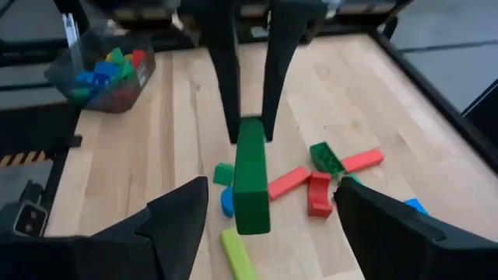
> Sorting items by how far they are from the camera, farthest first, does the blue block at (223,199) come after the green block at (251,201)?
No.
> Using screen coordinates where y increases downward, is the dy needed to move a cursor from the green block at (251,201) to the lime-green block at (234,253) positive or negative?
Positive.
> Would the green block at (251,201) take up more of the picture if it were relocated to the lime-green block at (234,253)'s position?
No.
